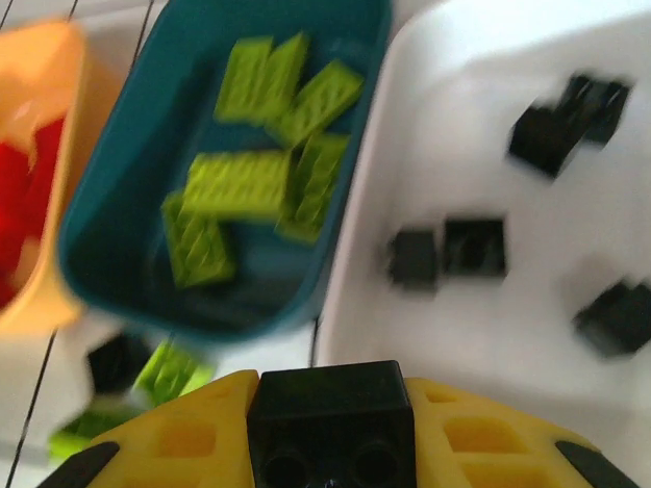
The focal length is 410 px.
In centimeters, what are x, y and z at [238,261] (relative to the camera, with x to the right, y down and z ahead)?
(-5.7, 1.2, 27.0)

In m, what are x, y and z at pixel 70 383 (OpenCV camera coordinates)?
(-0.176, 0.096, 0.279)

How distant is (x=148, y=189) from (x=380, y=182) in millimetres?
167

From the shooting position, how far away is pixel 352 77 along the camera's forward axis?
0.29 m

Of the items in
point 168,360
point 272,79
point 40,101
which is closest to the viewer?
point 168,360

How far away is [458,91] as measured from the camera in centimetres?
26.6

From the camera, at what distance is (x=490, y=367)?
0.21 meters

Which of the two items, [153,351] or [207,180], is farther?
[153,351]

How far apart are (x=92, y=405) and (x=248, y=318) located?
117mm

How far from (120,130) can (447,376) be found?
0.807ft

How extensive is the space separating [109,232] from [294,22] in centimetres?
19.6

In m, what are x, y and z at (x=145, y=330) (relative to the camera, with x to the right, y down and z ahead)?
(-0.089, 0.043, 0.202)

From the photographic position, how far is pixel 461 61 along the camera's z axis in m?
0.25

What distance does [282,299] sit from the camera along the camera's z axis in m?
0.25

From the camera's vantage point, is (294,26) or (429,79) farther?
(294,26)

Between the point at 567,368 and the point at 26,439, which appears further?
the point at 26,439

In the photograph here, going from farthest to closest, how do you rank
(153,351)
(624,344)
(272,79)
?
1. (272,79)
2. (153,351)
3. (624,344)

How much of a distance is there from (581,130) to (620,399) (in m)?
0.13

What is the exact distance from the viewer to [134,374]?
0.24m

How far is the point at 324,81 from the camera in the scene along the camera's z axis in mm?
286

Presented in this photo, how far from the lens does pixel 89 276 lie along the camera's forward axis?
0.791ft

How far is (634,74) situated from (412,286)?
0.17m

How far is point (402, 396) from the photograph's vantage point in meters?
0.07
